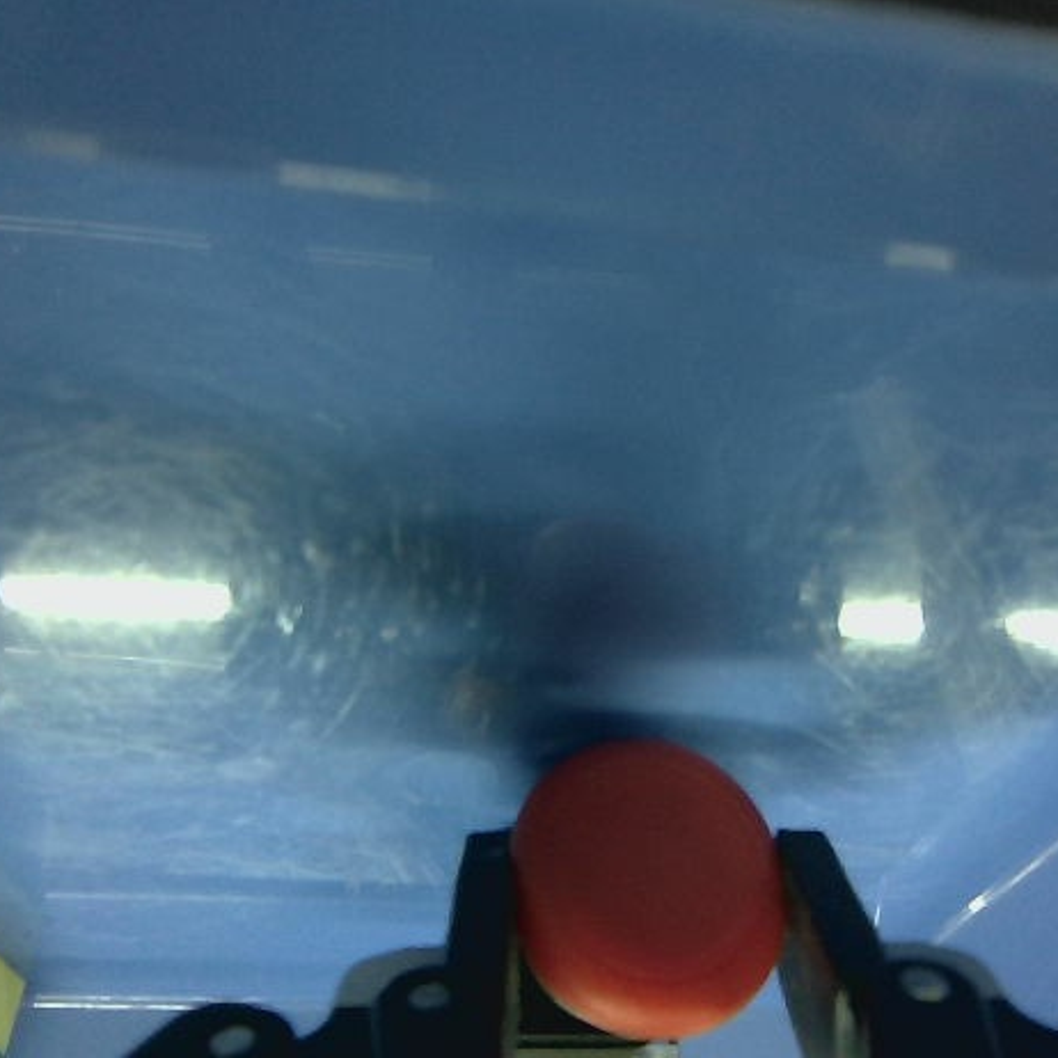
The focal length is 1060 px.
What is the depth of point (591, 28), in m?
0.08
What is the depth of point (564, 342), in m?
0.10
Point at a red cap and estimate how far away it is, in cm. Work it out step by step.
Location: (642, 850)
Edges: (521, 904), (780, 875)
Apparent size = √((780 − 521)² + (904 − 875)²) = 261 px
True size ≈ 3.5 cm
Depth = focal length × true size ÷ apparent size = 1060 × 3.5 ÷ 261 = 14.2 cm
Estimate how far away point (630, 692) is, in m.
0.15
